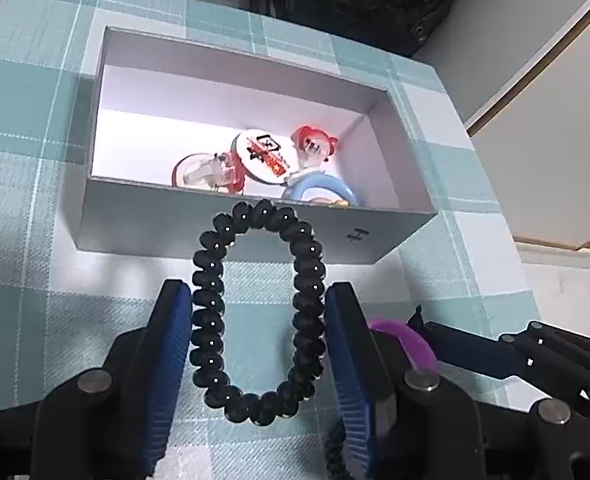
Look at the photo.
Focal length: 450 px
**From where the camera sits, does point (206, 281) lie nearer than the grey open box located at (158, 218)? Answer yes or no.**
yes

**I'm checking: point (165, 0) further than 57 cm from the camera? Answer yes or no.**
no

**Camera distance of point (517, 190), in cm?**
It's about 72.6 cm away.

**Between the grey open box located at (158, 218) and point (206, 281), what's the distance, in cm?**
roughly 7.6 cm

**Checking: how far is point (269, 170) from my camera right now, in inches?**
It's roughly 10.8 in from the lens.

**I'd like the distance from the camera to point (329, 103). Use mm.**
About 281 mm.

